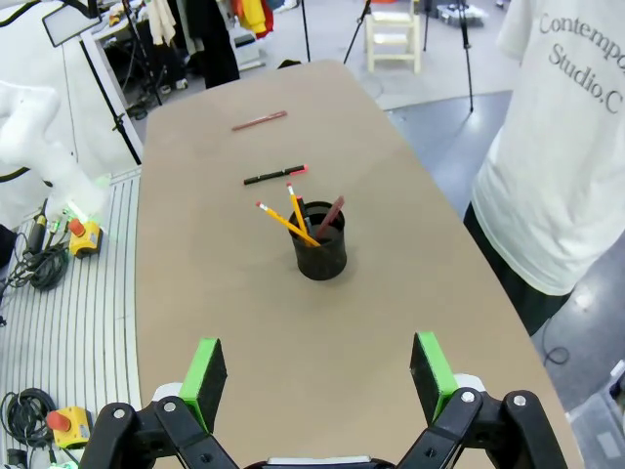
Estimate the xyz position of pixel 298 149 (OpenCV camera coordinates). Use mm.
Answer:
(-33, -211, 757)

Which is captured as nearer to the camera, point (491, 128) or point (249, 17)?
point (249, 17)

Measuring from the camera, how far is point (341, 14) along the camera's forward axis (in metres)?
3.423

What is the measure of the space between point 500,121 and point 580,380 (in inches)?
70.67

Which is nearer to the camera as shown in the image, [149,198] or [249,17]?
[149,198]

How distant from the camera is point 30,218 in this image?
3.059 ft

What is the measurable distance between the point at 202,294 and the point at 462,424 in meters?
0.544

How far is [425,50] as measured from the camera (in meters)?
2.833

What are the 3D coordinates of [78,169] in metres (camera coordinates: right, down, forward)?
(-0.652, -0.211, 0.821)

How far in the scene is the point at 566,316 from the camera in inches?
52.03

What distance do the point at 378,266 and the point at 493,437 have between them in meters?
0.486

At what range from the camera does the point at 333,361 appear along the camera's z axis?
490 mm

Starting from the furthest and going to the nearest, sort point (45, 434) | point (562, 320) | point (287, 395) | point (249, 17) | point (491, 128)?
point (491, 128)
point (249, 17)
point (562, 320)
point (45, 434)
point (287, 395)

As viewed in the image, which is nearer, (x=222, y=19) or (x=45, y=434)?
(x=45, y=434)

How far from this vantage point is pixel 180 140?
0.836m

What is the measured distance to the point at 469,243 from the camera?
573mm

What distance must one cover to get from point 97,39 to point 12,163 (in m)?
2.297

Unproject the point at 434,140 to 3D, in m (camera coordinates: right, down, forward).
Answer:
(0.769, -0.672, 2.111)

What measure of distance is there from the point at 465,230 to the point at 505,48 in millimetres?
373

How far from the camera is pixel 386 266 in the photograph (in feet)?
1.869

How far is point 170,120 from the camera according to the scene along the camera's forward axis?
0.898m

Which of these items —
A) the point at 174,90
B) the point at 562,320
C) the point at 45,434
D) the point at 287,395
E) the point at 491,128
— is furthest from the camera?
the point at 174,90

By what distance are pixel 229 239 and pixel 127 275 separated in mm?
342
